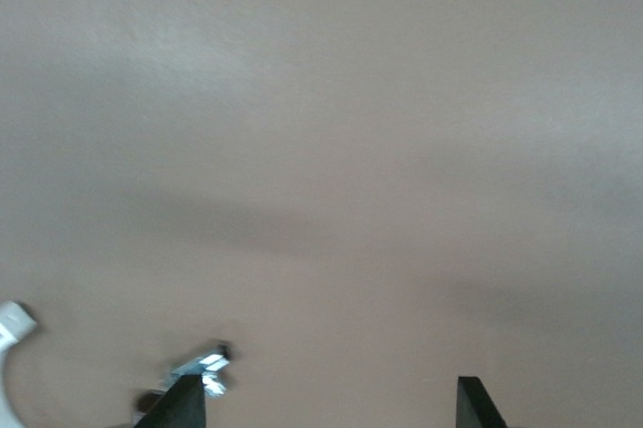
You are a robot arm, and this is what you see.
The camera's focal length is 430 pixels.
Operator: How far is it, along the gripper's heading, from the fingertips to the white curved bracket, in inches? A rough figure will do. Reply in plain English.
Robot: Along where the gripper points, the separation between its tips and the white curved bracket is 8 inches.
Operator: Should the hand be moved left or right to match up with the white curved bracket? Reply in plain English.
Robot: In the photo, the white curved bracket is found to the left of the gripper.
